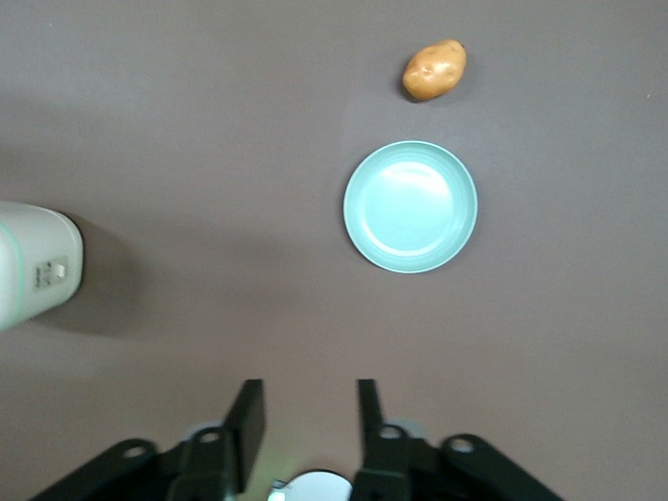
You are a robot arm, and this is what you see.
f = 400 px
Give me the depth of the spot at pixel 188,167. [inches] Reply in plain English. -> Maybe 24.5in.
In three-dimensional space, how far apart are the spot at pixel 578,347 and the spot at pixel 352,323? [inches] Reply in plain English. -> approx 14.8in
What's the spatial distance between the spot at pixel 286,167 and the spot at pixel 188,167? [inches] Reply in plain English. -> Close to 6.0in.
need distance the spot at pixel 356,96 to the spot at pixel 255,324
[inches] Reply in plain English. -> It's about 15.5in.
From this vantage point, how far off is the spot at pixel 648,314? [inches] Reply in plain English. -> Around 25.5in.
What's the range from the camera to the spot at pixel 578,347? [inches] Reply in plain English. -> Its depth is about 25.9in.
